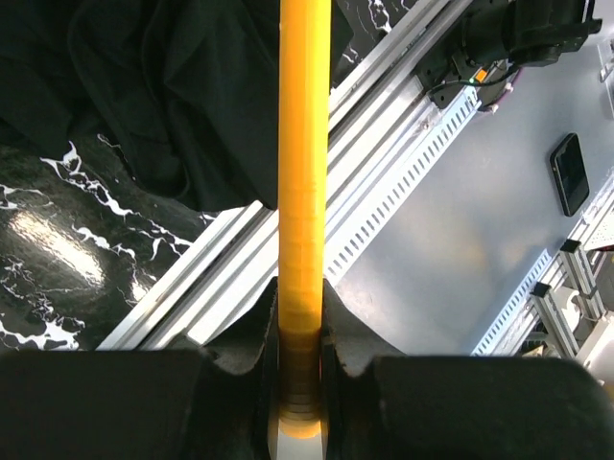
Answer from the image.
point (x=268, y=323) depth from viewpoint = 9.5 cm
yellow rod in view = true
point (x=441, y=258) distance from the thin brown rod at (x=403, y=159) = not found
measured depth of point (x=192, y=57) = 29.0 cm
